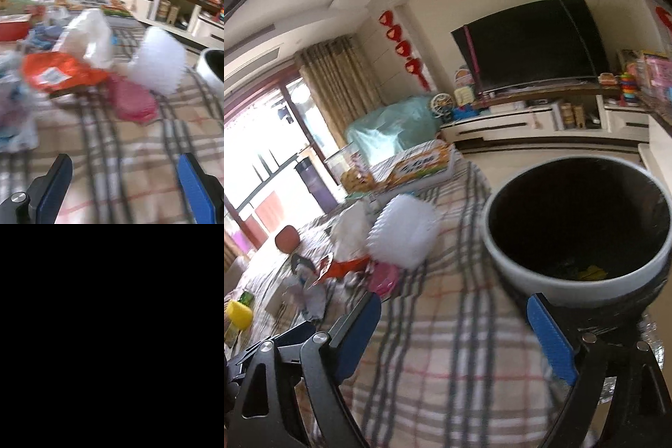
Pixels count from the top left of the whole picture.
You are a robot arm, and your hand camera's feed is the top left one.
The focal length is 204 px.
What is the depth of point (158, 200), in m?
0.15
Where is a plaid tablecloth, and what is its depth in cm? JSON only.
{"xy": [122, 195], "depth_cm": 14.5}
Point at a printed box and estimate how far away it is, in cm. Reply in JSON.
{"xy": [89, 0], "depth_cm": 40.8}
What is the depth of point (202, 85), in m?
0.28
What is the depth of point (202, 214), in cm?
7.3
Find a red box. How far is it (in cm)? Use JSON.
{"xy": [7, 30], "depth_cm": 24.9}
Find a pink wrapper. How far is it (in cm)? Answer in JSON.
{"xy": [132, 100], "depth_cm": 21.3}
